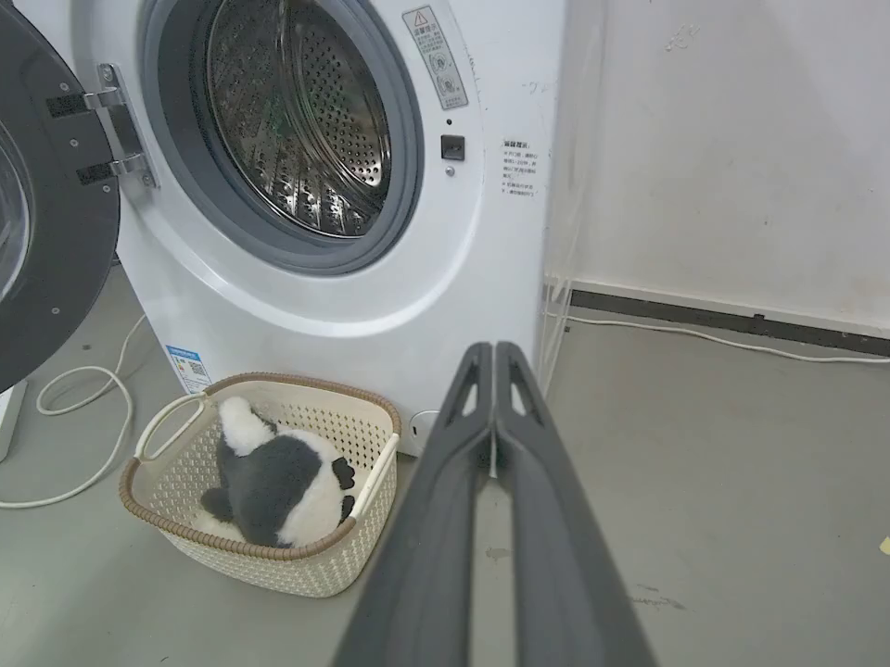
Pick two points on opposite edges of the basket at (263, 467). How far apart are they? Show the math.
Physical size ≈ 25.6 cm
Edge pixels: (231, 576), (290, 376)
Size in pixels = √((290 - 231)² + (576 - 376)²) = 209 px
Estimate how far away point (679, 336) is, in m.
0.994
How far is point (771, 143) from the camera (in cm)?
78.2
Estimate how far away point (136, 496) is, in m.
0.515
